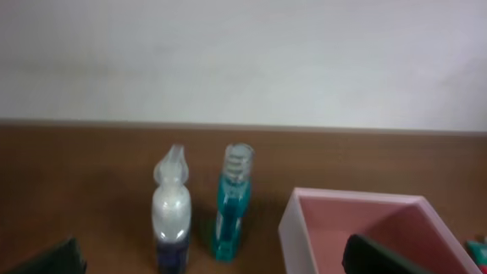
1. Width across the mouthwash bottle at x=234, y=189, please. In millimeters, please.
35 mm
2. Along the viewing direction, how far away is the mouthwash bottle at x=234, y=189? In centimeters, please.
31.9 cm
